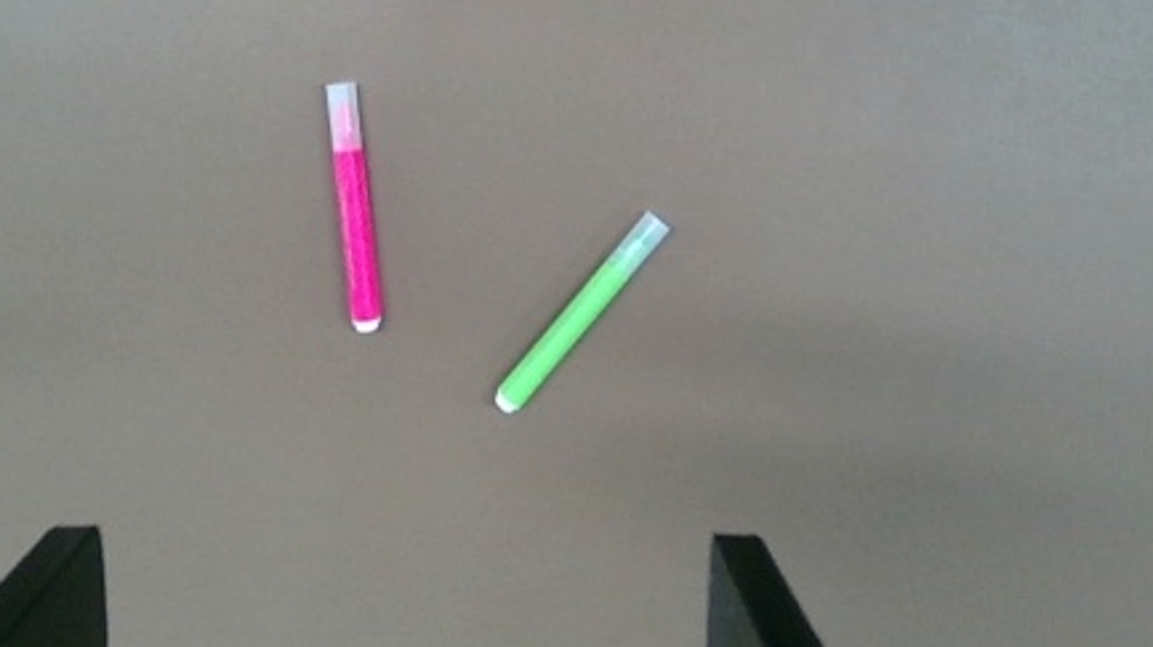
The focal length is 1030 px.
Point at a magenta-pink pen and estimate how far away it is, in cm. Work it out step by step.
Location: (339, 94)
Endpoints: (340, 83), (368, 331)
Apparent span = sqrt((368 - 340)**2 + (331 - 83)**2) = 250 px
Real span ~ 13.2 cm
Depth = focal length * real span / apparent span = 1030 * 13.2 / 250 = 54.4 cm
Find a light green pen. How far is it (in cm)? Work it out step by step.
Location: (581, 312)
Endpoints: (500, 408), (658, 221)
Apparent span = sqrt((658 - 500)**2 + (408 - 221)**2) = 245 px
Real span ~ 13.1 cm
Depth = focal length * real span / apparent span = 1030 * 13.1 / 245 = 55.1 cm
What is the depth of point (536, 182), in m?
0.551
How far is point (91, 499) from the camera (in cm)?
57.4
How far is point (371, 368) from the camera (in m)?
0.564
